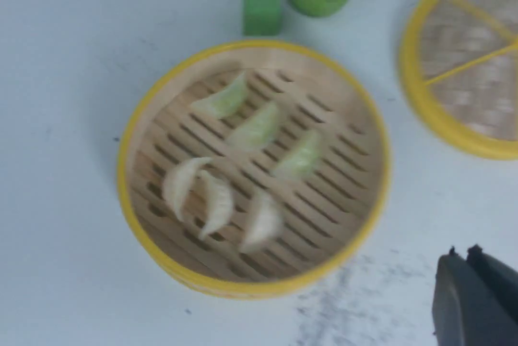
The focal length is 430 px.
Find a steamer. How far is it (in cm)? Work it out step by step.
Position in the image: (135, 211)
Edge pixels: (147, 252), (360, 85)
Apparent span = √((360 - 147)² + (252 - 85)²) = 271 px
Real span ≈ 23.0 cm
Distance = focal length · real span / apparent span = 430 · 23.0 / 271 = 36.5 cm
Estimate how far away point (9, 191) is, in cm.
39.1
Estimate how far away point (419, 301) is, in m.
0.407
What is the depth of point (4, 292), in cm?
36.3
